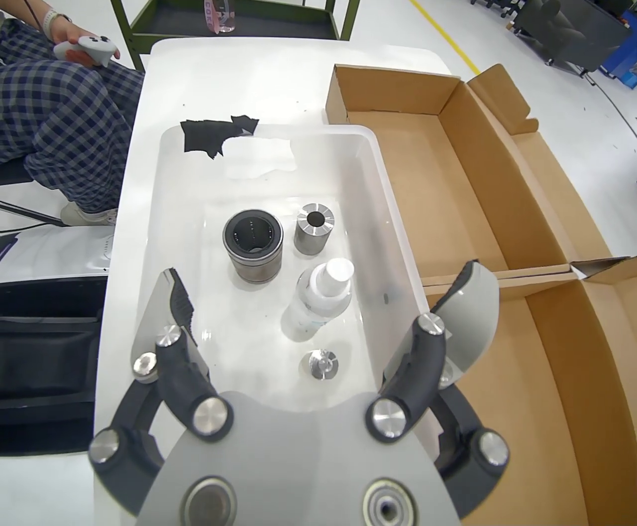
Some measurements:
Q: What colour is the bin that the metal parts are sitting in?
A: White
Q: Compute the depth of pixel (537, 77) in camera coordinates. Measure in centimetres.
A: Depth: 194 cm.
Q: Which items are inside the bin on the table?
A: A dark-rimmed metal canister, a metal cylinder with a hole, a bottle and a small shiny metal piece
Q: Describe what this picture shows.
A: A robot gripper reaches over a tub holding a bottle and several metal items, with open cardboard boxes to the right and a seated person at the left.
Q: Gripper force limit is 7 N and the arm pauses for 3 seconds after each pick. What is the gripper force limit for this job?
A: 7 N
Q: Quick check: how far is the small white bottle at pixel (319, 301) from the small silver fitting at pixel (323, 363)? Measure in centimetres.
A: Best guess: 8 cm.
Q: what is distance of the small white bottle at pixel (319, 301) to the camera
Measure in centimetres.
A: 15 cm or so.
